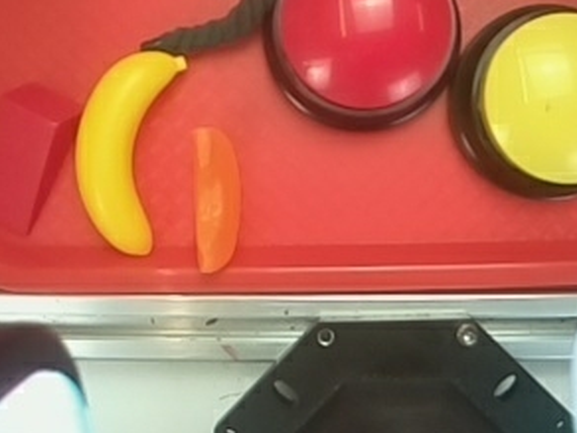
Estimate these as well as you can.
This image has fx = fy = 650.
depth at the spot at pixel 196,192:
28.1 centimeters
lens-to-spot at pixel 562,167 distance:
25.7 centimeters
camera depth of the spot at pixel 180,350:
30.1 centimeters
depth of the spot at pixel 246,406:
28.6 centimeters
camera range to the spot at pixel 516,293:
28.5 centimeters
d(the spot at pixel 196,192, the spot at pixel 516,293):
14.6 centimeters
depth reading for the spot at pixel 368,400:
25.2 centimeters
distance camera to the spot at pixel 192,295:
29.5 centimeters
